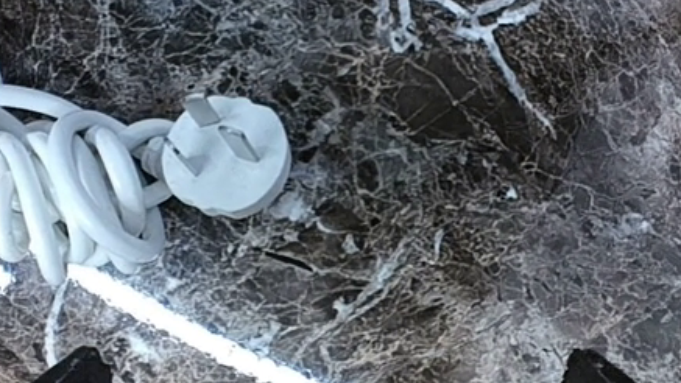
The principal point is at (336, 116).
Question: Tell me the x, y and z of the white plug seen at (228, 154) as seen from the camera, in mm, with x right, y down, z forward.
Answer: (-28, 10, 138)

